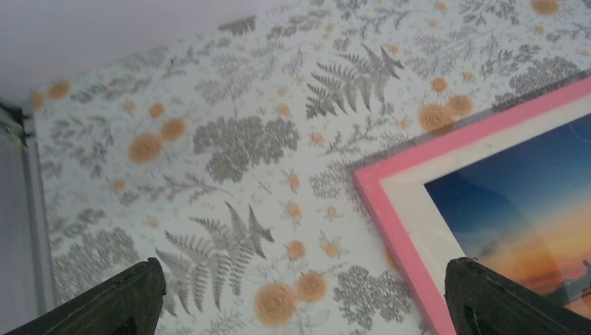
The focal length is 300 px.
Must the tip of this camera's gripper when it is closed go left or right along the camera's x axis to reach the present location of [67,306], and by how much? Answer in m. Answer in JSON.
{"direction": "left", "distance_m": 0.051}

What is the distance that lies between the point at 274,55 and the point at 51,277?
369 millimetres

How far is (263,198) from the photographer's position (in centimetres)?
34.3

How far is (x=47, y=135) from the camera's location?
1.234 ft

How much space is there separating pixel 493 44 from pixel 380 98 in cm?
19.4

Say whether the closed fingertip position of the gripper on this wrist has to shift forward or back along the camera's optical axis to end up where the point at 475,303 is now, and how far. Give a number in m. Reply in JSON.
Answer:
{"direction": "back", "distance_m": 0.017}

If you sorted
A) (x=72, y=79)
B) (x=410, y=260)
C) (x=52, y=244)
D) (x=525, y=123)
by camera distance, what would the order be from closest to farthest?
(x=410, y=260), (x=52, y=244), (x=525, y=123), (x=72, y=79)

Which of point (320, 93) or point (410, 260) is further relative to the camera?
point (320, 93)

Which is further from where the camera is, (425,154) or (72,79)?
(72,79)

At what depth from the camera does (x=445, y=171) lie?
342 mm

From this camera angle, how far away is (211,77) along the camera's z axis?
40.7cm

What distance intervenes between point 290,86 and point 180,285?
0.884 ft

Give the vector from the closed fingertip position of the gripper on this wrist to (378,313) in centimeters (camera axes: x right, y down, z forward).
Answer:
(8.0, 11.1, 20.3)

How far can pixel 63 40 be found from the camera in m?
0.367

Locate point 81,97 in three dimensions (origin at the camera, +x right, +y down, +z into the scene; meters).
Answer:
(-0.286, -0.092, 0.397)

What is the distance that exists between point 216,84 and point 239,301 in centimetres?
26.9

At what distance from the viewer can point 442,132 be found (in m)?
0.373

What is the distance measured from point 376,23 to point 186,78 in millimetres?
284

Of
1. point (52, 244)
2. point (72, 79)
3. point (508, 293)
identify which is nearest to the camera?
point (508, 293)

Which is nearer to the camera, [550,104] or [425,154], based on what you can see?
[425,154]

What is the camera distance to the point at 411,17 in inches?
17.53

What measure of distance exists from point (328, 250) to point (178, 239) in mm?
163

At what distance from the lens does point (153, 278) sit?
0.090 meters

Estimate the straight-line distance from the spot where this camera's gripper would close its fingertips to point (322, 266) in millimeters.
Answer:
232

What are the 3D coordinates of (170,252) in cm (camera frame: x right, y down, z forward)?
(-13.5, 9.2, 32.2)

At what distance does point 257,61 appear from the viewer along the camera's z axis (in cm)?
41.7

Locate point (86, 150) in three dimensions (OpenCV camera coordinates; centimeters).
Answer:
(-25.9, -2.0, 36.8)
